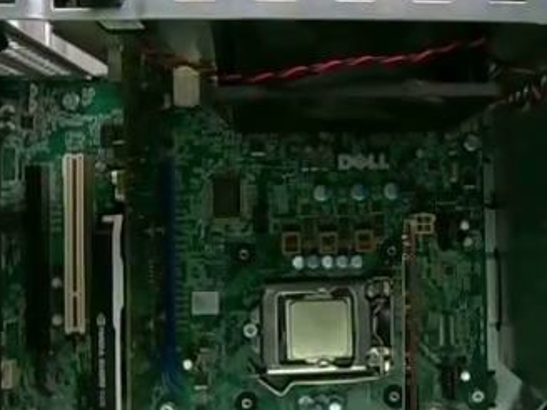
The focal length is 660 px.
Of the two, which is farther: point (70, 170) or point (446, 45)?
point (70, 170)

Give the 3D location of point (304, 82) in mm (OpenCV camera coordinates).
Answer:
(10, -36, 197)

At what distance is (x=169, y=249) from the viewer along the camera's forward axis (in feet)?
1.09

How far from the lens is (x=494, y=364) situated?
1.129ft

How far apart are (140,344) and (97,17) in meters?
0.15

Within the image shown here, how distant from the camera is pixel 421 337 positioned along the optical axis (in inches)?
13.26

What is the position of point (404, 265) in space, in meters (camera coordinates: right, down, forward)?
(0.068, 0.031, 0.336)

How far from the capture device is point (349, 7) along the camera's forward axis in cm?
18.3

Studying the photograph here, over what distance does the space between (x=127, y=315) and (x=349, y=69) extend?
0.457 feet

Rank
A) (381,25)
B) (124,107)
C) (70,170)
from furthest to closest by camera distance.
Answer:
(70,170) > (124,107) > (381,25)

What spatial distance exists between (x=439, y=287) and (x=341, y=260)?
5.4cm

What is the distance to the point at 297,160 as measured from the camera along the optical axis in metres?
0.34

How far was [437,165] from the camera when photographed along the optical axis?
0.34 metres

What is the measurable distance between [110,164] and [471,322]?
0.20 m

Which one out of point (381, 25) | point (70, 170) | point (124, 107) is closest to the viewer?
point (381, 25)

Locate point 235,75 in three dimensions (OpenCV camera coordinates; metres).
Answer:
(-0.011, -0.039, 0.203)

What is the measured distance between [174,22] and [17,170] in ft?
0.62

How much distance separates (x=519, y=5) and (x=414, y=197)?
6.50 inches

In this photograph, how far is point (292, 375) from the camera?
337 mm

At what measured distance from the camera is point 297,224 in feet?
1.12

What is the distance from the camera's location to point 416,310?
0.34 metres

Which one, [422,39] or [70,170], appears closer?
[422,39]

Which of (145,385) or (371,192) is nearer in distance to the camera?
(145,385)
